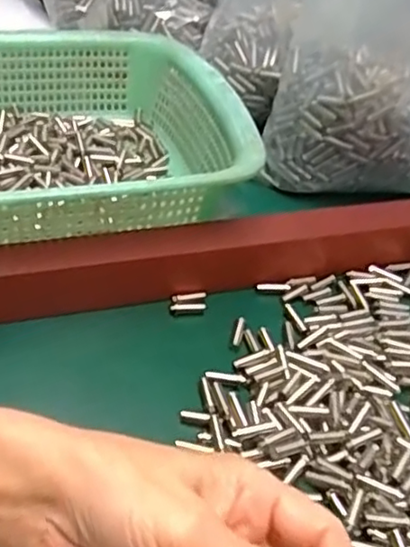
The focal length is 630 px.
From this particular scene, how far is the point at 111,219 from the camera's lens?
0.367 metres

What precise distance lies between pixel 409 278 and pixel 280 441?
0.168 m

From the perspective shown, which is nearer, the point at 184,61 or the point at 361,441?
the point at 361,441

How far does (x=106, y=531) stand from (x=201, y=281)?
0.194 meters

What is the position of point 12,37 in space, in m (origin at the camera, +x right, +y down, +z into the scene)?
(-0.151, -0.185, 0.469)

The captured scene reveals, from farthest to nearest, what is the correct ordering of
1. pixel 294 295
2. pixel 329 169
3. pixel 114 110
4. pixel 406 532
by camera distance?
1. pixel 114 110
2. pixel 329 169
3. pixel 294 295
4. pixel 406 532

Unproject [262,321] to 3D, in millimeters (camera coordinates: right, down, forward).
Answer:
(34, 28, 393)

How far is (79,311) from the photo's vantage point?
0.376 m

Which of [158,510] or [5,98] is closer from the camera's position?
[158,510]

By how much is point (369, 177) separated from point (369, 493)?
241 millimetres

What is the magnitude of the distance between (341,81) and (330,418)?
0.751ft

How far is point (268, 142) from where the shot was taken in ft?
1.567

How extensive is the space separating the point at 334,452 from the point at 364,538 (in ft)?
0.134

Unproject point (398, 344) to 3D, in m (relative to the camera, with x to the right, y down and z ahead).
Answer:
(0.109, 0.038, 0.382)

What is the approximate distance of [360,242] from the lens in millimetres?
424

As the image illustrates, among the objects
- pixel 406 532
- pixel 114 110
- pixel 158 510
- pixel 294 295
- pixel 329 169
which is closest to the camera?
pixel 158 510

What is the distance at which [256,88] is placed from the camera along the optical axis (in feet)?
1.703

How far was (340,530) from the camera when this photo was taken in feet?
0.783

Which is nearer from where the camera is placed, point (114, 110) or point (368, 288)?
point (368, 288)

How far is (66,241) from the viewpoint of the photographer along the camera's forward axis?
364mm

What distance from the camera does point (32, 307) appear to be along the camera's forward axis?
1.181 feet

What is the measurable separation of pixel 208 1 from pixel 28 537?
1.585 ft

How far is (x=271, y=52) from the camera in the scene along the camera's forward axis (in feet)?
1.653
